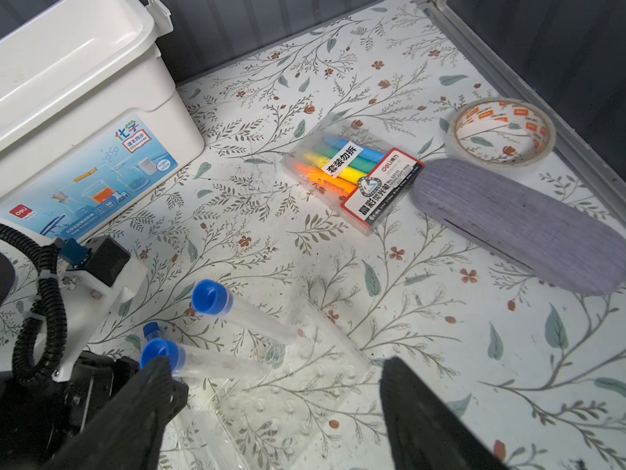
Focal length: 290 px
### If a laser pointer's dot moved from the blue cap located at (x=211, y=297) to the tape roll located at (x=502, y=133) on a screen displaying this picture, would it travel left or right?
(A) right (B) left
(A) right

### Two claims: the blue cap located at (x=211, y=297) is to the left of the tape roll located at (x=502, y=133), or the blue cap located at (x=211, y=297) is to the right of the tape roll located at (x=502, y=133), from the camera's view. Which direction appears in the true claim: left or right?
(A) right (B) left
(B) left

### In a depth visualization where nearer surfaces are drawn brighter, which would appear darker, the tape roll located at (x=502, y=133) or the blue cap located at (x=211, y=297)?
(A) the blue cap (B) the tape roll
(B) the tape roll

